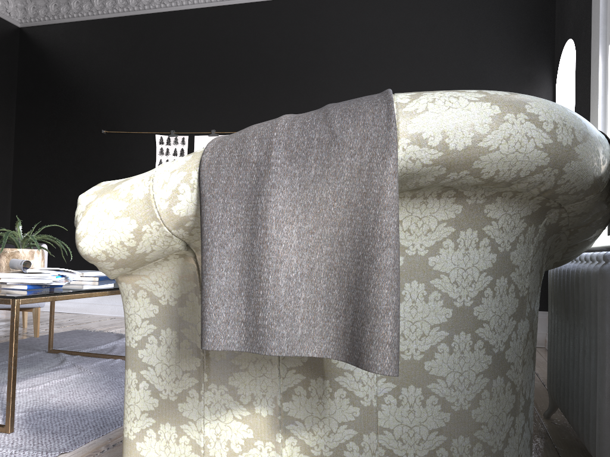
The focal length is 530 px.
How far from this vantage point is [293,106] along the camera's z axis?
5.60 m

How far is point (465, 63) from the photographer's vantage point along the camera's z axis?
5133mm

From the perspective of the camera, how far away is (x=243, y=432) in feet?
4.13

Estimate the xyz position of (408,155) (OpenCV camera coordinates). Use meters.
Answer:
(0.20, -0.16, 1.01)

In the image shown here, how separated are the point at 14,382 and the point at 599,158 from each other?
2.24 meters

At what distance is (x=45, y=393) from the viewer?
2772 mm

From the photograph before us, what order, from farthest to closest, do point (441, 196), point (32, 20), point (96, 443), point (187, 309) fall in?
point (32, 20), point (96, 443), point (187, 309), point (441, 196)

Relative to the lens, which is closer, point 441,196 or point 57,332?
point 441,196

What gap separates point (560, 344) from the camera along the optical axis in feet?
7.77

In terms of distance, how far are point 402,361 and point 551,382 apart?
1703 mm

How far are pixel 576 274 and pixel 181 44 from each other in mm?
5212

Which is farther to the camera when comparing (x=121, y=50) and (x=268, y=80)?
(x=121, y=50)

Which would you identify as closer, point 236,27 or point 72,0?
point 236,27

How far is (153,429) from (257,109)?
15.7 feet

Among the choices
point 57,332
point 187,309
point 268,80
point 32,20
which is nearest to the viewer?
point 187,309

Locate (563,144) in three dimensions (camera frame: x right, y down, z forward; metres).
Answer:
(0.52, -0.19, 1.06)

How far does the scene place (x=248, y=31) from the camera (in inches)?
228

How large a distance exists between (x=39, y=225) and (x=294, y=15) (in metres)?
3.93

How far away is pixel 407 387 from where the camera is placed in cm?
119

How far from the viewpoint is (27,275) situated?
249 cm

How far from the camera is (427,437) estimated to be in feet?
3.91

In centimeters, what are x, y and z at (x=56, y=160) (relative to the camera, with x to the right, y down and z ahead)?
(-302, -96, 642)

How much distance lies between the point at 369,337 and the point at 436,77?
15.6ft
